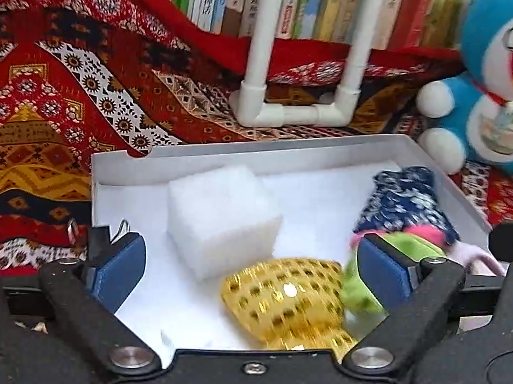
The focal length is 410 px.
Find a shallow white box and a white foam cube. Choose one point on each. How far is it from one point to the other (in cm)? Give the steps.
Shallow white box: pixel (257, 154), depth: about 34.3 cm
White foam cube: pixel (222, 228), depth: about 23.9 cm
Offset in the image plane: about 4.6 cm
Depth offset = 34.3 - 23.9 = 10.4 cm
Total distance = sqrt(offset in the image plane^2 + depth offset^2) = sqrt(4.6^2 + 10.4^2) = 11.4 cm
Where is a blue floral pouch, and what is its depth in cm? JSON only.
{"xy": [408, 201], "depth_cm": 30.4}
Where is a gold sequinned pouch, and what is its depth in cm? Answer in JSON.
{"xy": [290, 302], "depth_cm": 21.4}
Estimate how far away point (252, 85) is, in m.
0.392
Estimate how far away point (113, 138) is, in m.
0.346
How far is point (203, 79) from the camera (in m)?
0.402
